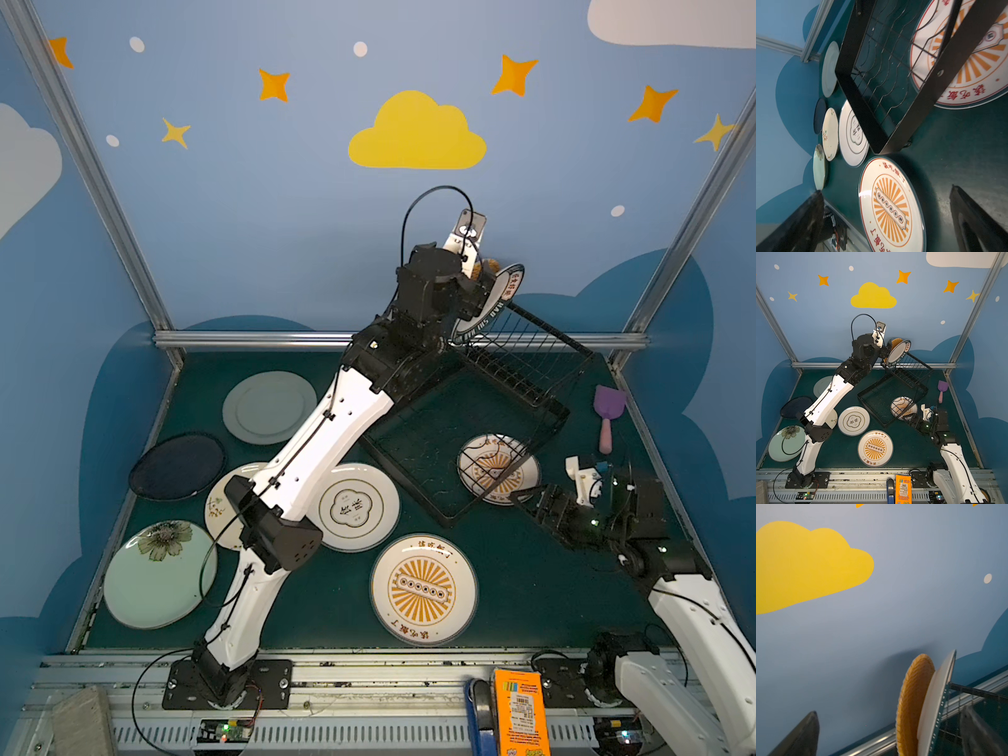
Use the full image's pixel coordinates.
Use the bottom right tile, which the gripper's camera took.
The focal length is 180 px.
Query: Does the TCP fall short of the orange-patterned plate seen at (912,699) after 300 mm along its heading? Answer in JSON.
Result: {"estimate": false}
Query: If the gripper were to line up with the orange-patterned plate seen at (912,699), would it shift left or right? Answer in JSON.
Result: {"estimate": "right"}
